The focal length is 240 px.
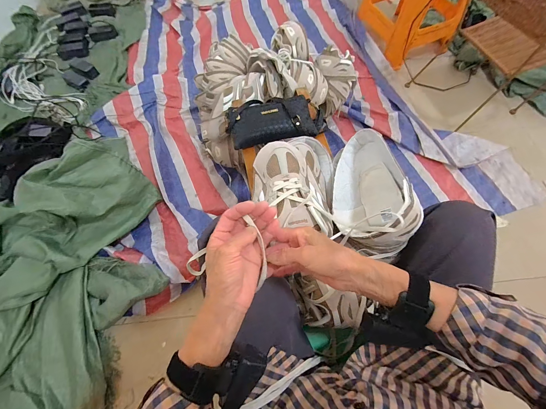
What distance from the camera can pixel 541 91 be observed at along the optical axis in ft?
3.330

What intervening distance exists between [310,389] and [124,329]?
655 mm

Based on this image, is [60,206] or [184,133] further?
[184,133]

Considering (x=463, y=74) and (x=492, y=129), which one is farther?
(x=463, y=74)

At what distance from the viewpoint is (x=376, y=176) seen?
499 mm

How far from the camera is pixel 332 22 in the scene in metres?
1.299

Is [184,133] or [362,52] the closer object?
[184,133]

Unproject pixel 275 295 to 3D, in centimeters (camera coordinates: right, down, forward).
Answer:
(0.4, 15.2, 39.8)

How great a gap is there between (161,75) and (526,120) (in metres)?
1.607

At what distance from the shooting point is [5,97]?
1.051 meters

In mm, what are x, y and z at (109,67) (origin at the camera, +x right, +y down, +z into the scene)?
(-780, -655, 1149)

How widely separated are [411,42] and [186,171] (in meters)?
1.118

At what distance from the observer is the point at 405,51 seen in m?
1.076

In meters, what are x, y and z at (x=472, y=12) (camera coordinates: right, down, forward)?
(1.036, -1.003, 1.251)

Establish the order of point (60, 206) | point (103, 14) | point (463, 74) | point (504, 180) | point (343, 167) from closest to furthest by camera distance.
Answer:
point (343, 167), point (60, 206), point (504, 180), point (463, 74), point (103, 14)

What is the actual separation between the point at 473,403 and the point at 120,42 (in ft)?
5.834

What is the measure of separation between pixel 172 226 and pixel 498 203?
1220 mm

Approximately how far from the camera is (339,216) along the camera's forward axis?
1.613 feet

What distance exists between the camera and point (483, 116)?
102.1 centimetres

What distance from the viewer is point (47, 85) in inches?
44.68

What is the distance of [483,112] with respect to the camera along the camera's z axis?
100.9 centimetres

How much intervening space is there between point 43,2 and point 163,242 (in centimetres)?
164.9

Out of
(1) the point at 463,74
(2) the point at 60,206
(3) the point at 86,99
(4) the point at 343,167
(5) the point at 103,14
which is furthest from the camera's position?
(5) the point at 103,14
